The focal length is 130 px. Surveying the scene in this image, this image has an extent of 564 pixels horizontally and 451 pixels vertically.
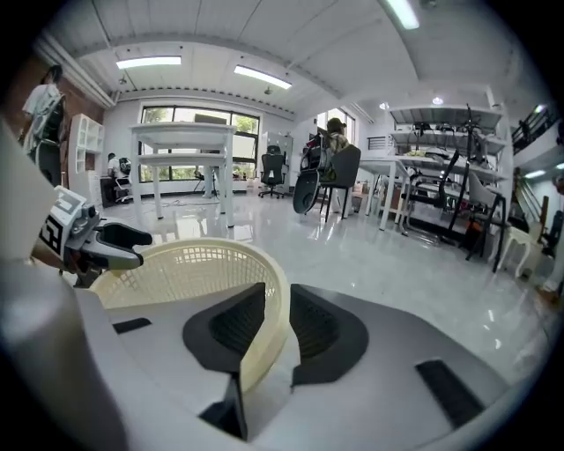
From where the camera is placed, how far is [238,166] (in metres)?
4.041

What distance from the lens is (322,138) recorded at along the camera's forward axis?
116.5 centimetres

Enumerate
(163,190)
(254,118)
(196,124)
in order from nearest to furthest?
(196,124)
(163,190)
(254,118)

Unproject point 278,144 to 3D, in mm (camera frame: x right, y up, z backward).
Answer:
(-10, 2309, -3724)

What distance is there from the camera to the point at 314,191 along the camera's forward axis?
1.281 m

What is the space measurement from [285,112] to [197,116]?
4.408 metres

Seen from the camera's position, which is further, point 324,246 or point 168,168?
point 168,168

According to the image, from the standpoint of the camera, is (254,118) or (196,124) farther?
(254,118)

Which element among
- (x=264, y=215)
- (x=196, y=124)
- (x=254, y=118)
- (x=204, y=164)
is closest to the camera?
(x=196, y=124)

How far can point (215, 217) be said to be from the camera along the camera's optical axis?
134.4cm

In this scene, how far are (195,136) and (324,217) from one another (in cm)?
164.3

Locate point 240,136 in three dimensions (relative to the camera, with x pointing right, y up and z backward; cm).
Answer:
(-124.1, 267.0, -373.8)

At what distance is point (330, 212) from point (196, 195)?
3034 mm

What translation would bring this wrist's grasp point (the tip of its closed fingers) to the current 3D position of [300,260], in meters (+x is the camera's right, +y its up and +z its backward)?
(0.120, -0.158, -0.566)

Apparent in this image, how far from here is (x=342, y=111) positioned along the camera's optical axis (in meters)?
5.637

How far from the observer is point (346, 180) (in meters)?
1.305

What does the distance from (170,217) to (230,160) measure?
0.961m

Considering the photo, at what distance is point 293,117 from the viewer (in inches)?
159.72

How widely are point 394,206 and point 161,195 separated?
203.00 inches

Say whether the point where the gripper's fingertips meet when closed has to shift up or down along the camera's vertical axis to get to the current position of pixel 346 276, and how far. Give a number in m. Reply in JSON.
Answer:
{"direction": "down", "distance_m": 0.206}

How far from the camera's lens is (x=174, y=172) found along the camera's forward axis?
305.7 cm

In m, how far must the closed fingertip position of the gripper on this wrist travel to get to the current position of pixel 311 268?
0.556

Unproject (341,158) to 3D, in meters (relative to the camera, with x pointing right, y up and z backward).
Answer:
(0.599, 0.588, -1.149)

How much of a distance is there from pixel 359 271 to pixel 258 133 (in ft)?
15.443

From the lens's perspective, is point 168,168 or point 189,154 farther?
point 168,168

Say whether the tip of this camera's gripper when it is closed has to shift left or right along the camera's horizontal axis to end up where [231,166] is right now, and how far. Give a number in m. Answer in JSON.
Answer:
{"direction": "left", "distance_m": 0.360}

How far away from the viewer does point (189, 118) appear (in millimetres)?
2797
